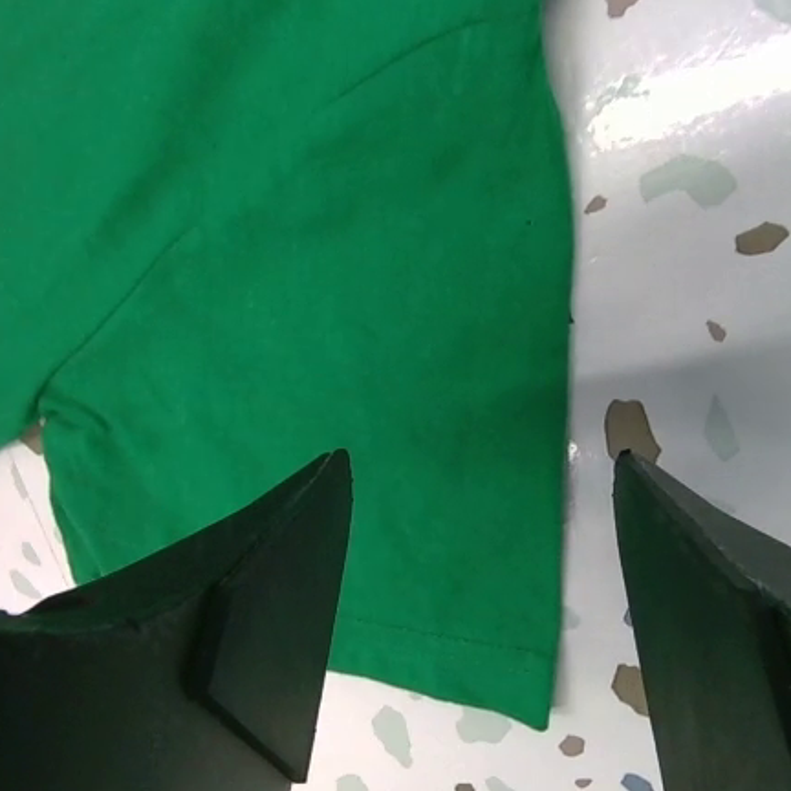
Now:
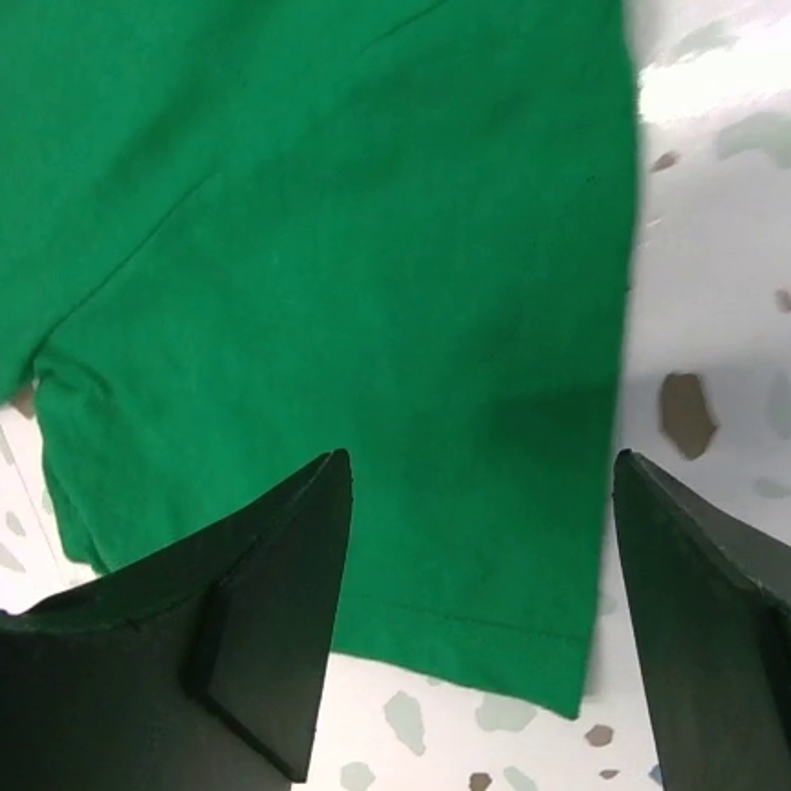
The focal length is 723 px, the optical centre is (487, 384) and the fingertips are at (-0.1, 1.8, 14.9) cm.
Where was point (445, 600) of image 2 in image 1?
[422, 617]
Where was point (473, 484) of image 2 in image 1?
[441, 508]
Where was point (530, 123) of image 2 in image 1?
[469, 173]
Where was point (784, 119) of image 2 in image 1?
[702, 163]
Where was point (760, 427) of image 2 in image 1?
[701, 449]
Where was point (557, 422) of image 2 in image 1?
[513, 448]
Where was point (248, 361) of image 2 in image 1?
[230, 399]
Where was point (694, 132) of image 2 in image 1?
[621, 176]
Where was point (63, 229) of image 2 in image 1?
[59, 281]
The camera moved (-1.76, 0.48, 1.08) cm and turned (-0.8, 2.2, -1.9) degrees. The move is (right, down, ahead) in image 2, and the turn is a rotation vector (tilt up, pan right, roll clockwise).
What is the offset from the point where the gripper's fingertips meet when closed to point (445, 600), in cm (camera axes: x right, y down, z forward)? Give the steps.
Match in image 1: (422, 617)
Lens distortion: small
With the camera's turn undone = (422, 617) rotated by (0.8, -2.2, 1.9) degrees = (387, 604)
Disparity in x = 387 − 445 = -58 px
Pixels from centre = 387 − 487 = -100 px
Depth = (focal length × move right − pixels from centre × move ahead) ÷ disparity = (723 × (-1.76) − (-100) × 1.08) ÷ (-58) = (-1272.48 − (-108)) ÷ (-58) = -1164.48 ÷ (-58) = 20.1 cm
Right of the camera = (x − centre x) × depth ÷ focal length = (445 − 487) × 20.1 ÷ 723 = -1.2 cm
Down from the camera = (y − centre y) × depth ÷ focal length = (600 − 384) × 20.1 ÷ 723 = 6.0 cm
Offset = (right, down, depth) − fingertips = (-1.2, 6.0, 20.1) − (-0.1, 1.8, 14.9) = (-1.1, 4.2, 5.2) cm
Between the fingers? no
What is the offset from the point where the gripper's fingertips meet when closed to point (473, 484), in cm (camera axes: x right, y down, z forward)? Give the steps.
Match in image 1: (441, 508)
Lens distortion: small
With the camera's turn undone = (441, 508) rotated by (0.8, -2.2, 1.9) degrees = (409, 496)
Disparity in x = 409 − 473 = -64 px
Pixels from centre = 409 − 487 = -78 px
Depth = (focal length × move right − pixels from centre × move ahead) ÷ disparity = (723 × (-1.76) − (-78) × 1.08) ÷ (-64) = (-1272.48 − (-84.24)) ÷ (-64) = -1188.24 ÷ (-64) = 18.6 cm
Right of the camera = (x − centre x) × depth ÷ focal length = (473 − 487) × 18.6 ÷ 723 = -0.4 cm
Down from the camera = (y − centre y) × depth ÷ focal length = (484 − 384) × 18.6 ÷ 723 = 2.6 cm
Offset = (right, down, depth) − fingertips = (-0.4, 2.6, 18.6) − (-0.1, 1.8, 14.9) = (-0.3, 0.8, 3.7) cm
Between the fingers? no
